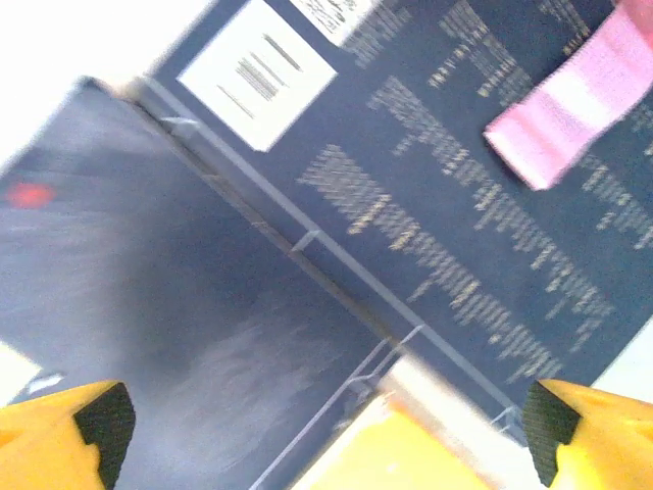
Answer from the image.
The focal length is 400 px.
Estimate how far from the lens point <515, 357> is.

~0.143 m.

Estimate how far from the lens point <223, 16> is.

~0.113 m.

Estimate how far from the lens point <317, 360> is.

~0.133 m.

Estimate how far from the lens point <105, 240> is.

~0.117 m.

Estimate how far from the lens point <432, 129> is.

~0.126 m.

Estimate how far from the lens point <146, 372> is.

~0.124 m.

